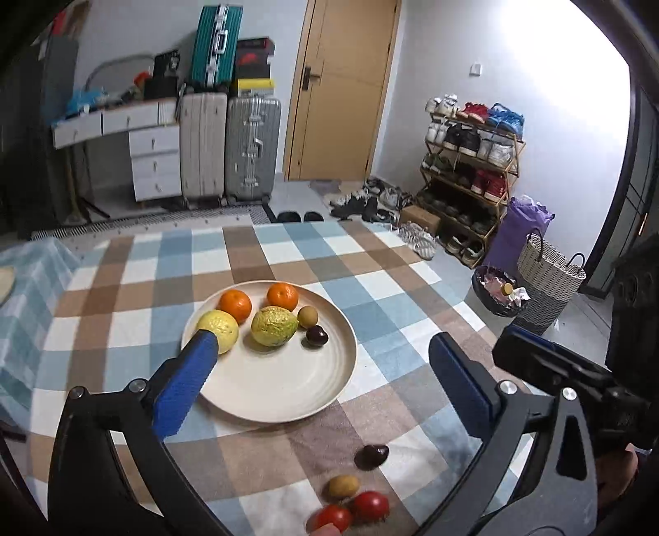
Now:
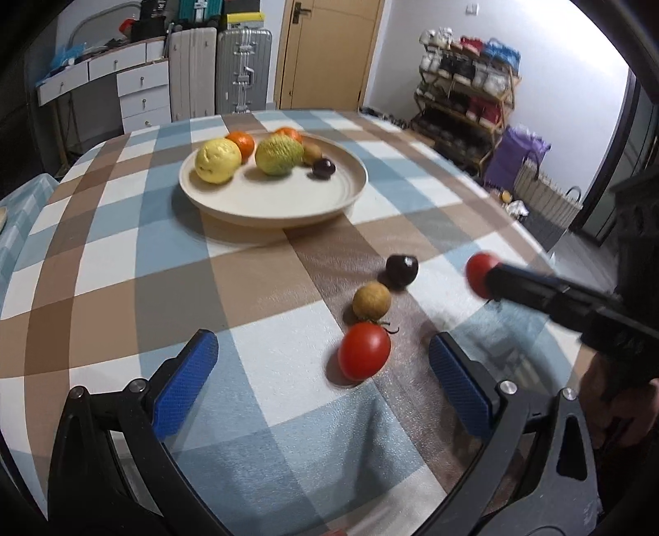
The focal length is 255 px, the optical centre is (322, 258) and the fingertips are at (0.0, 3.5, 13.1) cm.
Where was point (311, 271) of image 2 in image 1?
[299, 454]
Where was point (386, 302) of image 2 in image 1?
[353, 490]
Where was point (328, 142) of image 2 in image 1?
[325, 297]
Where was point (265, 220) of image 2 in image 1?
[260, 420]
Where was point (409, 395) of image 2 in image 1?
out of view
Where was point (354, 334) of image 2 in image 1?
[326, 511]
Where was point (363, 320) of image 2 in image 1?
[334, 503]
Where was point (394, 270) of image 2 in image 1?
[368, 458]
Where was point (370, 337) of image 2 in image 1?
[337, 513]
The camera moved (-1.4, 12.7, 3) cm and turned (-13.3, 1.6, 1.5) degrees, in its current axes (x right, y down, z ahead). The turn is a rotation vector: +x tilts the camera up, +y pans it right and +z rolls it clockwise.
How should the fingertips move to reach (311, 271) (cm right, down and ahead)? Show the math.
In image 1: (299, 454)
Lens distortion: too large to triangulate
Depth by eye ≈ 18.9 cm
Right of the camera = (x - centre x) × depth / focal length = (311 - 322) × 18.9 / 255 = -0.8 cm
Down from the camera = (y - centre y) × depth / focal length = (271 - 258) × 18.9 / 255 = 1.0 cm
Offset = (right, down, depth) - fingertips = (-0.8, 1.0, 18.9) - (0.0, 3.5, 13.1) = (-0.8, -2.5, 5.8) cm
If I closed now, would that point be between the fingertips? no
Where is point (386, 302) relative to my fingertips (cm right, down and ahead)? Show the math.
In image 1: (353, 490)
Lens distortion: too large to triangulate
Depth by eye ≈ 15.4 cm
Right of the camera ≈ 4.0 cm
Down from the camera ≈ 2.8 cm
Offset = (right, down, depth) - fingertips = (4.0, 2.8, 15.4) - (0.0, 3.5, 13.1) = (4.0, -0.7, 2.3) cm
If I closed now, would that point be between the fingertips? no
